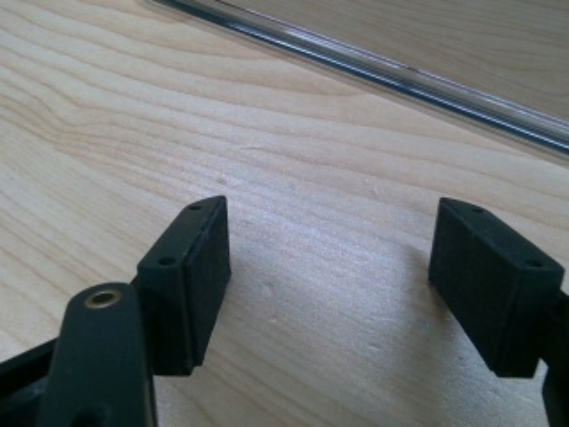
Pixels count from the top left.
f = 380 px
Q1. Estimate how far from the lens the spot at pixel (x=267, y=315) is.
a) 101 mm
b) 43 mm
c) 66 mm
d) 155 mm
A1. a)

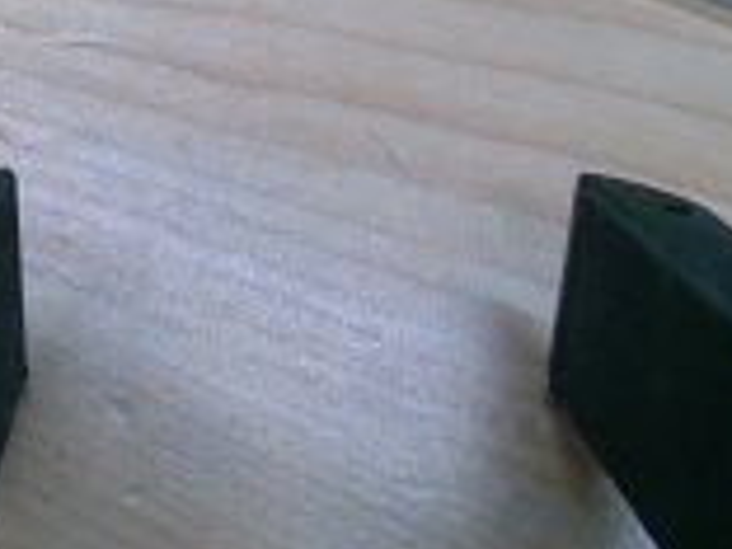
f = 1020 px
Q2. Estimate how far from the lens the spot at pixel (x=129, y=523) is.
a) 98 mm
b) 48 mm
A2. a)

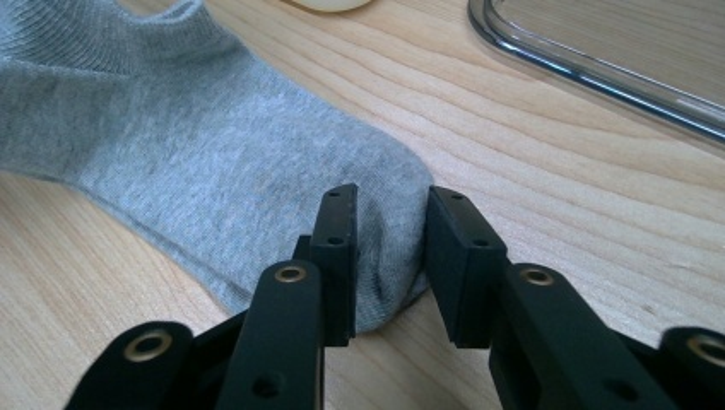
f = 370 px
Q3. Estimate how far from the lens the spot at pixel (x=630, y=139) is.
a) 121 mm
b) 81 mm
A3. a)

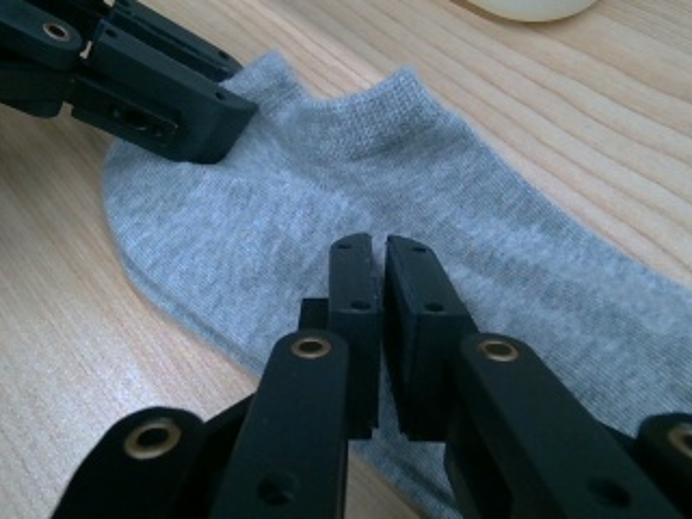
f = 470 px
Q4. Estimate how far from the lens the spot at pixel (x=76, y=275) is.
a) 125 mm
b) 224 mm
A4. a)

